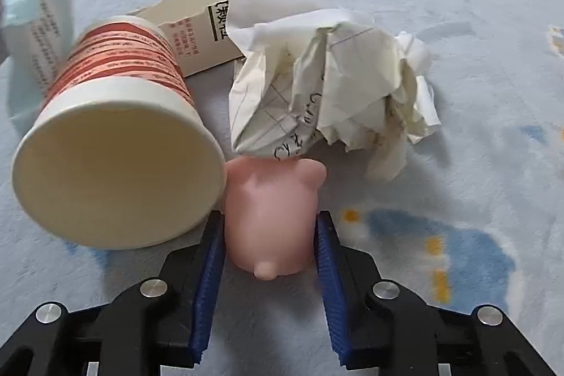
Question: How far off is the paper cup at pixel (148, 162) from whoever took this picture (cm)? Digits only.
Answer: 9.8

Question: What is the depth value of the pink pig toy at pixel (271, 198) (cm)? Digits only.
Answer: 11.2

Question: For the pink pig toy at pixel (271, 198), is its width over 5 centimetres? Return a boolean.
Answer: false

